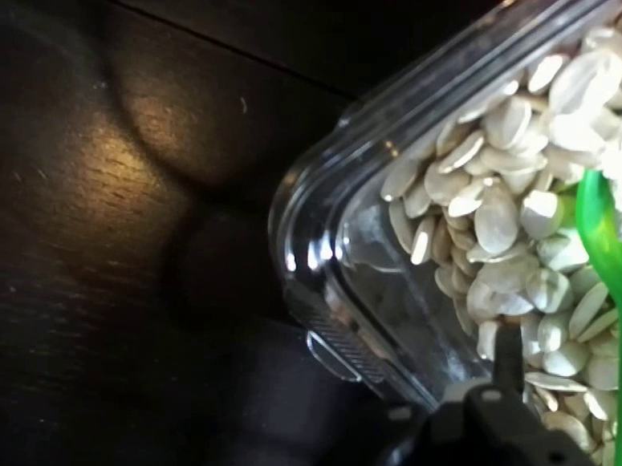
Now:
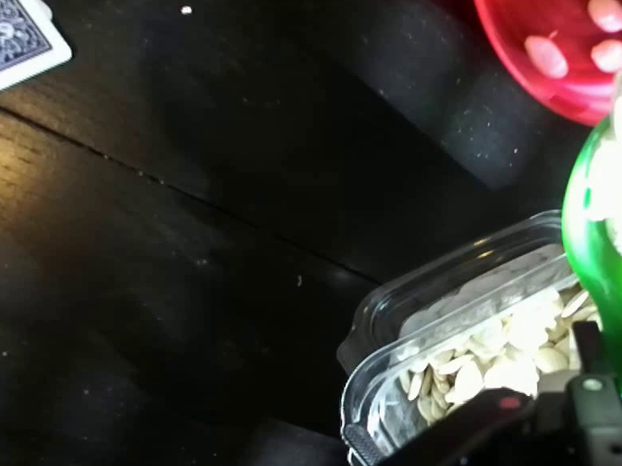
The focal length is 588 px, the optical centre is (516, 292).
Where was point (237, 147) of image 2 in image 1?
out of view
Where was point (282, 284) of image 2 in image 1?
[224, 111]
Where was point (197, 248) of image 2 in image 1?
[87, 61]
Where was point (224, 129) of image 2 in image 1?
out of view
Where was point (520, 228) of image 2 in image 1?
out of view
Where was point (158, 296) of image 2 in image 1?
[58, 143]
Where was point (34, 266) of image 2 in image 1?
out of view
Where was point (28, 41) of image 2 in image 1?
out of view
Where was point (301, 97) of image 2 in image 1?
out of view
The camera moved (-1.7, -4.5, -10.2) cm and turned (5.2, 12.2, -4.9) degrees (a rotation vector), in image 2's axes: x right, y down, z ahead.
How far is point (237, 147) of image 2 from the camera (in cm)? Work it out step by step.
In image 1: out of view, so can't triangulate
Depth ≈ 23.5 cm
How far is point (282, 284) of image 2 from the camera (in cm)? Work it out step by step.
In image 1: (224, 111)
Lens distortion: small
Corrected for the turn = (224, 111) rotated by (-5.2, -12.2, 4.9) degrees = (75, 115)
Shift in x = 75 - 282 = -207 px
Pixels from centre = 75 - 516 = -441 px
Depth = (focal length · move right - pixels from centre · move ahead) / shift = (588 · (-1.7) - (-441) · (-10.2)) / (-207) = (-999.6 - 4498.2) / (-207) = -5497.8 / (-207) = 26.6 cm
